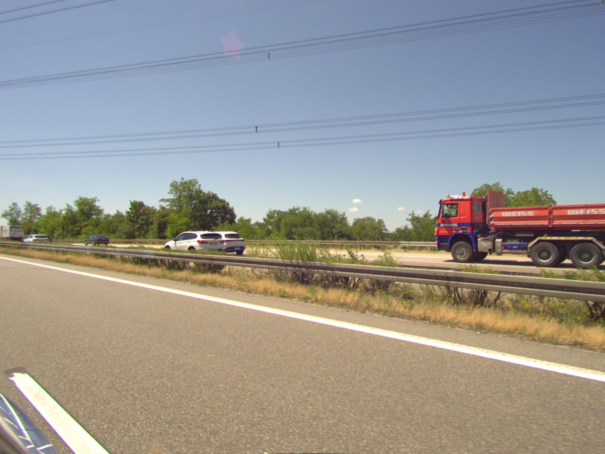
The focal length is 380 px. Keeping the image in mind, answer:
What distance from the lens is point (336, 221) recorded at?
3727 centimetres

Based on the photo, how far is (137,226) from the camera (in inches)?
2632

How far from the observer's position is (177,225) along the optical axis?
178 feet

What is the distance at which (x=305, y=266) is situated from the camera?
9707 mm

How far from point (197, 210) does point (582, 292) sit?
55193mm

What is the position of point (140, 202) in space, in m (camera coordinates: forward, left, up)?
(69.04, 29.34, 4.31)

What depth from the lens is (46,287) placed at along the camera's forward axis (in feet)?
34.5

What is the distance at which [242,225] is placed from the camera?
168ft

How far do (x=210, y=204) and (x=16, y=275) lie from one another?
45229 mm

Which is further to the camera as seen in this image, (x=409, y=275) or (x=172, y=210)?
(x=172, y=210)

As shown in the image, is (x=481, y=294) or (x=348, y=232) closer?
(x=481, y=294)

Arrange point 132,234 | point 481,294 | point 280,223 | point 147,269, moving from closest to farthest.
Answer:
point 481,294, point 147,269, point 280,223, point 132,234

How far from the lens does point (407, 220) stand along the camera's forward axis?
117 feet

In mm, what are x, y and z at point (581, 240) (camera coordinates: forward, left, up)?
(15246, -11499, -533)

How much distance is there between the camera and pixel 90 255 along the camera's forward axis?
805 inches

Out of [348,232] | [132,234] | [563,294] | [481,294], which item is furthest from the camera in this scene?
[132,234]

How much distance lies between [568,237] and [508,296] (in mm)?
11589

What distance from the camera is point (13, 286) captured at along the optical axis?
427 inches

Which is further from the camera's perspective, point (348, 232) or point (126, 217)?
point (126, 217)

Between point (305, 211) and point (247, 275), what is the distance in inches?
1099

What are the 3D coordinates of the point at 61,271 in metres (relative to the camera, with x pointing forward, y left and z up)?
(15.21, 9.51, -1.70)

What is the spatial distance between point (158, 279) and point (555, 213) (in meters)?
15.9

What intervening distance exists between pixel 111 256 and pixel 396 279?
1550 cm
